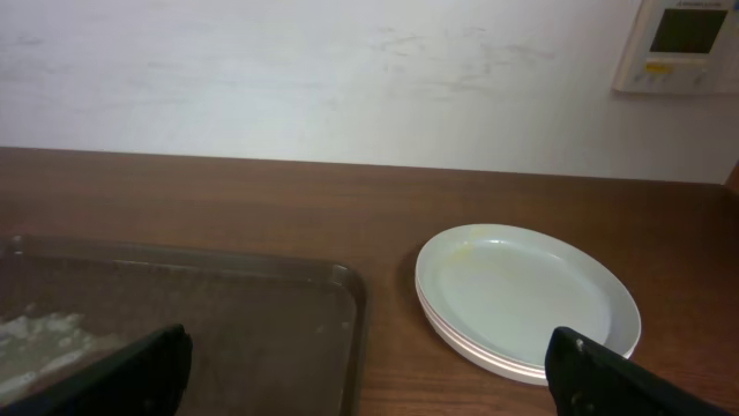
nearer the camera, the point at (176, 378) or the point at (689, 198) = point at (176, 378)
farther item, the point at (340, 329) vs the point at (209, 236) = point at (209, 236)
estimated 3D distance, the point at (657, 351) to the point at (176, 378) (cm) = 37.2
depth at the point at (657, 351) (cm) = 30.9
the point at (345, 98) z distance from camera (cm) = 58.7
